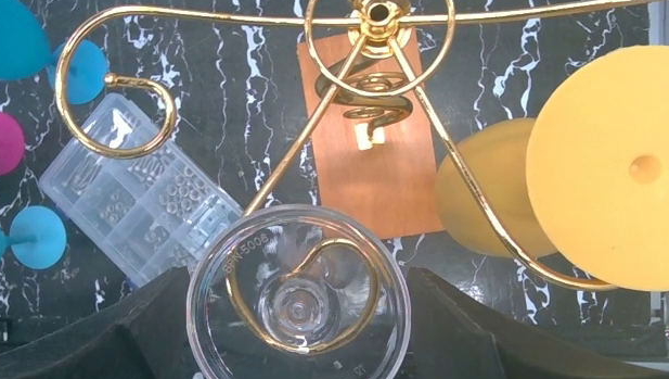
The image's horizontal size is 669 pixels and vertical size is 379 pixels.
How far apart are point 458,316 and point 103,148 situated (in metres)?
0.140

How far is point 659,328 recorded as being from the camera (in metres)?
0.483

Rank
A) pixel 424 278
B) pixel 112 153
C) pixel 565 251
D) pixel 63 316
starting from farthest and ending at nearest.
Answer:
pixel 63 316 → pixel 112 153 → pixel 565 251 → pixel 424 278

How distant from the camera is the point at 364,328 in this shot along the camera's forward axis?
5.98 inches

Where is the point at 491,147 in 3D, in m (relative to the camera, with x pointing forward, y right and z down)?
(0.246, 0.080, -0.021)

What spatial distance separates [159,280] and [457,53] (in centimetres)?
44.3

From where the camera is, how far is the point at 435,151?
1.589 ft

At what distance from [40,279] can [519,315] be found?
543mm

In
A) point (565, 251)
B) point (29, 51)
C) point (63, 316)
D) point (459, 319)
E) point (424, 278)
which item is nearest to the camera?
point (459, 319)

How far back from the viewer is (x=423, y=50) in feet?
1.631

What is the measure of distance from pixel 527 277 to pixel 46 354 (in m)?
0.485

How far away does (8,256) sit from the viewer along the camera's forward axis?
53.6 cm

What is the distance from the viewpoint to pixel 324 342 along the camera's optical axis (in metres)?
0.149

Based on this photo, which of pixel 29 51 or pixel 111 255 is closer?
pixel 29 51

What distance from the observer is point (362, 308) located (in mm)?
150

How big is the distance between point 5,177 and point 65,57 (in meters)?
0.468

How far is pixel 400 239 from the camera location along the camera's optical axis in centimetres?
49.7

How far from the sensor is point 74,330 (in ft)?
0.290

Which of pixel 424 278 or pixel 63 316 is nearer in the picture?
pixel 424 278

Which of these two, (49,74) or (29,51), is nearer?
(29,51)

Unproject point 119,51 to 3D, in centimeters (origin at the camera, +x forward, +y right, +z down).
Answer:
(52.7, -24.5, -15.6)

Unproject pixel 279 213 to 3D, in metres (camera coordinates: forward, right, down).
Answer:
(0.143, -0.017, 0.007)

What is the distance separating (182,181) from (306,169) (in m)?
0.131
